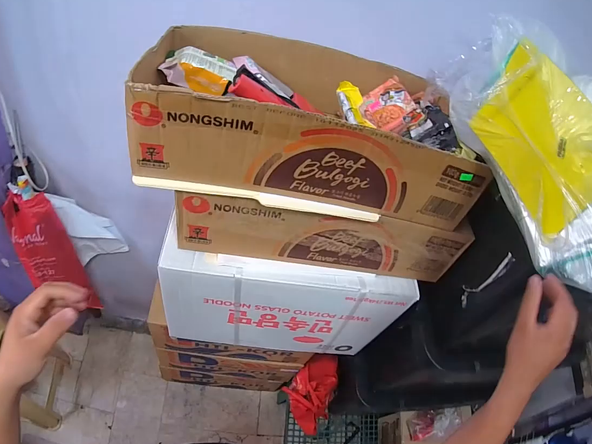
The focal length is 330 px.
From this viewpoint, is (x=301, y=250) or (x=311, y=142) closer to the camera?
(x=311, y=142)

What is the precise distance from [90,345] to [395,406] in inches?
50.09

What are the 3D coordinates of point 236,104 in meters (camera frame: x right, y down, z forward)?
(-0.060, -0.132, 0.351)

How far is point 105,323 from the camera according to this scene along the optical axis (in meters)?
1.270

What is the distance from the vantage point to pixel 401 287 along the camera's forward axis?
630 millimetres

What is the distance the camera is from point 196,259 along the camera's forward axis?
1.810ft

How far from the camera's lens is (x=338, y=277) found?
0.607 metres

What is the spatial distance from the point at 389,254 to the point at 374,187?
0.170m

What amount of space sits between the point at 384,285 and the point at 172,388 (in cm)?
105.0

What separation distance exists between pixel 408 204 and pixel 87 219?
2.727ft

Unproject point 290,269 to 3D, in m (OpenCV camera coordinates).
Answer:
(-0.010, 0.083, 0.582)

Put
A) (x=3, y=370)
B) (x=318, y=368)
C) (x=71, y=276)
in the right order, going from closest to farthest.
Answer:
(x=3, y=370) → (x=71, y=276) → (x=318, y=368)

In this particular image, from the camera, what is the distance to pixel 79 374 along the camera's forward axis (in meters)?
1.105

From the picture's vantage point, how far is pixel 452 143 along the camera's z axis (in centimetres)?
42.3

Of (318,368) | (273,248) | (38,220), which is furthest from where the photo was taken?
(318,368)

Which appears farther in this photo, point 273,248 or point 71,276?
point 71,276

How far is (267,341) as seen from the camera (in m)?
0.776

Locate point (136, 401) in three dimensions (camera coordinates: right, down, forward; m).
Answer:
(-0.630, 0.740, 1.104)

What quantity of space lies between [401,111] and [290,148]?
273 mm

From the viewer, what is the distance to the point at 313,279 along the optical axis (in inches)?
23.36

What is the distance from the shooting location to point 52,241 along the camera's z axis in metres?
0.705

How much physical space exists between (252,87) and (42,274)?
827 mm

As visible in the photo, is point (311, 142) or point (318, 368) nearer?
point (311, 142)
